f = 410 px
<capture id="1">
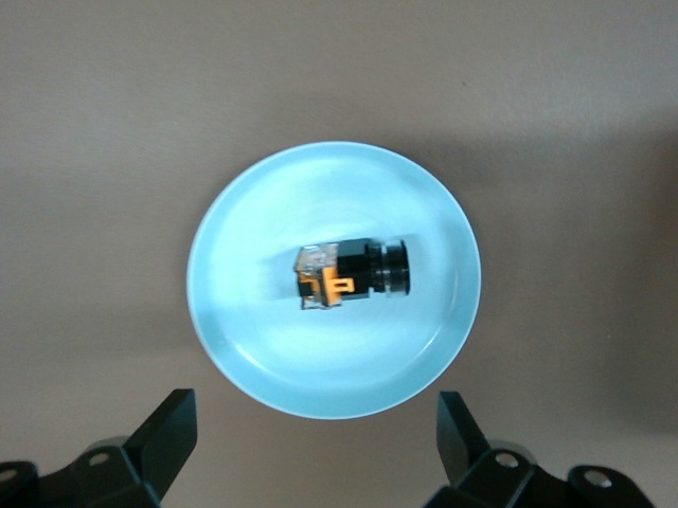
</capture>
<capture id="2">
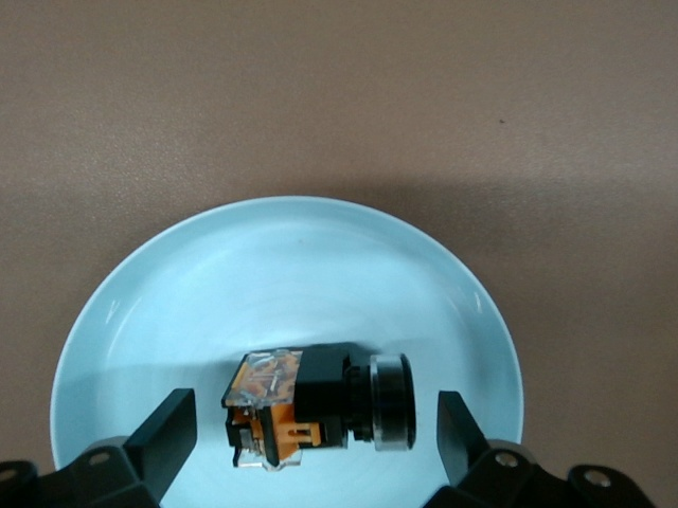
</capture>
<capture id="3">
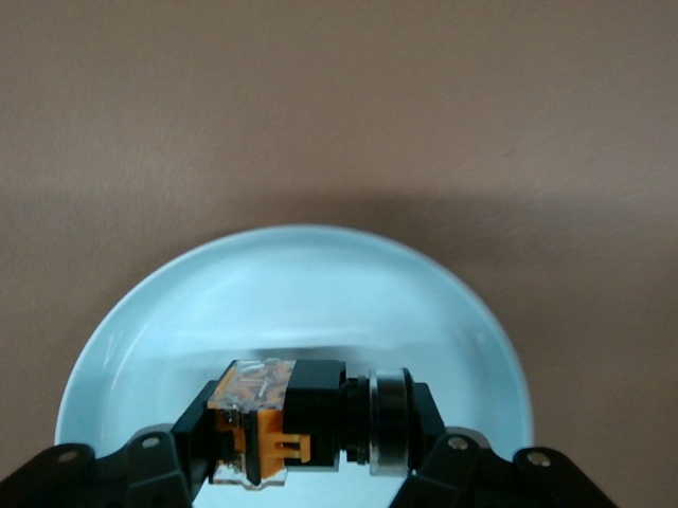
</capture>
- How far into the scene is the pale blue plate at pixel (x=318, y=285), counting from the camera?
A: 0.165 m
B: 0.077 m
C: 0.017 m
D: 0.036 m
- A: 0.165 m
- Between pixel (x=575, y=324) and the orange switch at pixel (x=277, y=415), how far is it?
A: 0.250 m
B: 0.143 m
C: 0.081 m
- B: 0.143 m
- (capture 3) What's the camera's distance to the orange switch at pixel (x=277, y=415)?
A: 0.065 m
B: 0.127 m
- B: 0.127 m
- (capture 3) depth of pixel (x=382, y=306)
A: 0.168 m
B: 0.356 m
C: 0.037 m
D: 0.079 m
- A: 0.168 m
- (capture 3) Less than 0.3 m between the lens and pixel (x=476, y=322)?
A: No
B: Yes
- B: Yes
